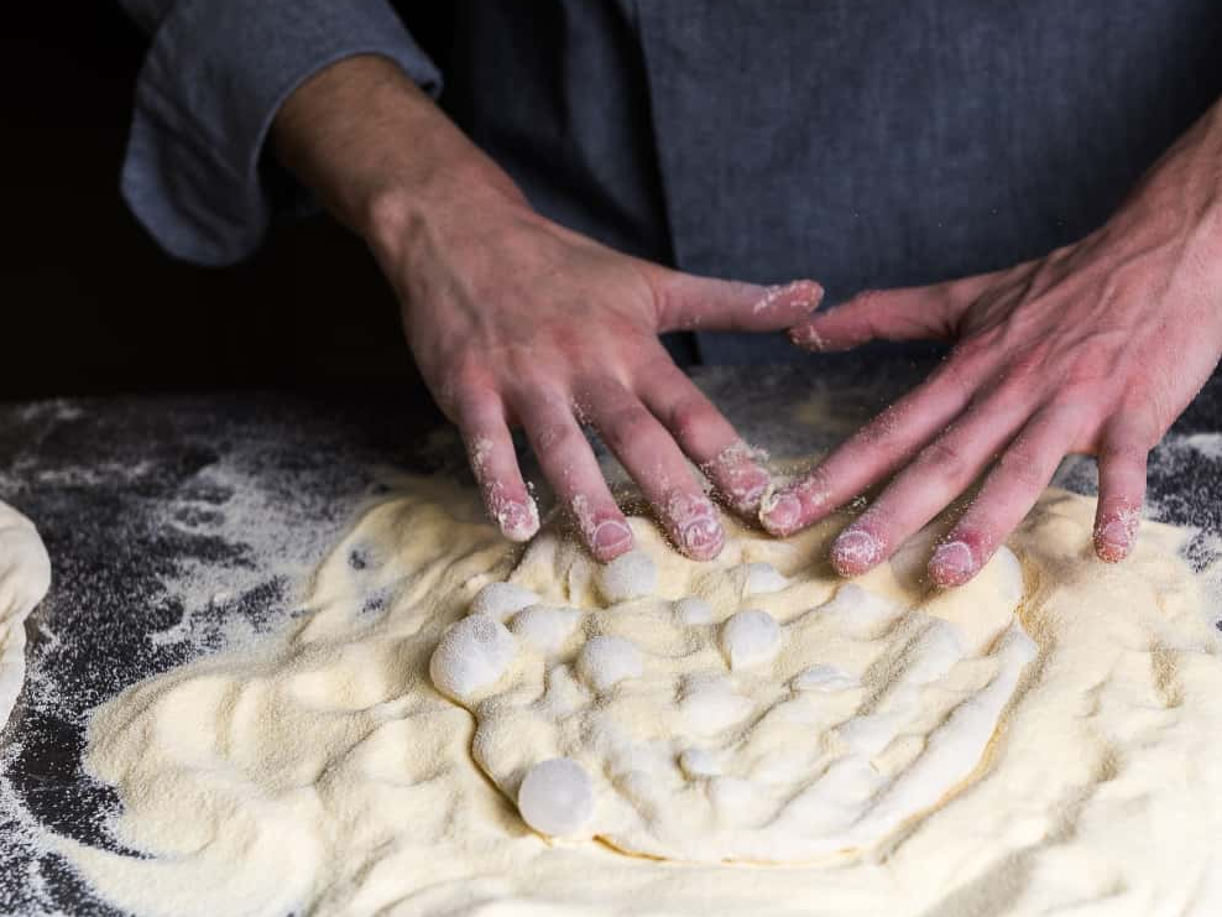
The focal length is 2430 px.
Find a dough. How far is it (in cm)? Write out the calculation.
Location: (746, 692)
Endpoints: (439, 687), (1011, 697)
Apparent span = √((1011 − 439)² + (697 − 687)²) = 572 px
Actual span ≈ 20.5 cm
Depth = focal length × actual span / apparent span = 2430 × 20.5 / 572 = 87.1 cm
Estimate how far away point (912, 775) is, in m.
0.834
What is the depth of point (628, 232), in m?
1.187
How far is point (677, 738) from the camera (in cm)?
85.4
